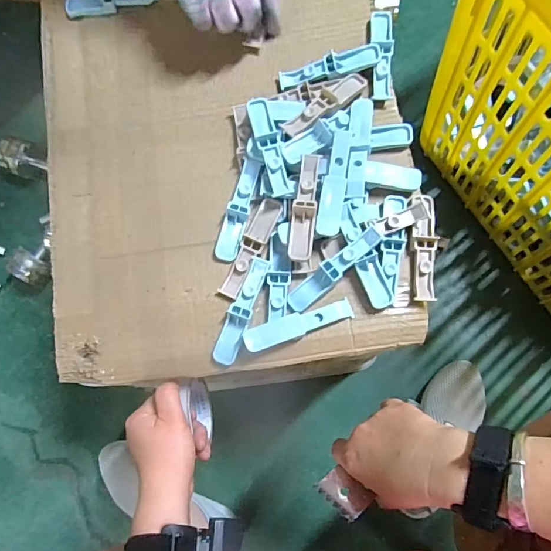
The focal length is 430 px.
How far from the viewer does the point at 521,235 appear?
641 mm

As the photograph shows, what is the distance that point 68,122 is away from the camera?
0.474 m

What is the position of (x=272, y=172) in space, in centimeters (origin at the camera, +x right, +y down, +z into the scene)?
(-0.2, -9.2, 40.9)

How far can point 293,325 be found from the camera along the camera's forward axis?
14.81 inches

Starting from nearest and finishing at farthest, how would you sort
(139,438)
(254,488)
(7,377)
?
1. (139,438)
2. (254,488)
3. (7,377)

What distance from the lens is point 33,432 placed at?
0.693 meters

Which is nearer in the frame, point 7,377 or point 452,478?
point 452,478

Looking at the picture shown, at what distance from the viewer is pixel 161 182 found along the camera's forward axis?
446 mm

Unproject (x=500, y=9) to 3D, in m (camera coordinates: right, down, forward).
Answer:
(0.230, -0.267, 0.472)

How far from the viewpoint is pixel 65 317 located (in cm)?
41.2

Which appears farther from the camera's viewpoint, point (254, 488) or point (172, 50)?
point (254, 488)

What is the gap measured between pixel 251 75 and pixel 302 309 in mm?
257

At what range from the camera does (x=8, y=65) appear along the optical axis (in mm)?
912

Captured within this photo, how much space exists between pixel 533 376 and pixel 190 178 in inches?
23.96

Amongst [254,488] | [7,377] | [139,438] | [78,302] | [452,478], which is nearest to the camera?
[452,478]

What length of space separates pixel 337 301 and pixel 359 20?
0.301 meters

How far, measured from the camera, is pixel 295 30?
1.598ft

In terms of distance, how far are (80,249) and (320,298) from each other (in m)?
0.237

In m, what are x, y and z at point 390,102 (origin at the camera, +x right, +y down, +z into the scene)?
(0.115, -0.168, 0.452)

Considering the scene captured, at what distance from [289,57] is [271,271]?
23.8 centimetres

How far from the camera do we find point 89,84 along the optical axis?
48.8 centimetres

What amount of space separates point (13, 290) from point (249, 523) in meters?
0.552

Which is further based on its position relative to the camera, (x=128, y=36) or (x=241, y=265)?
(x=128, y=36)
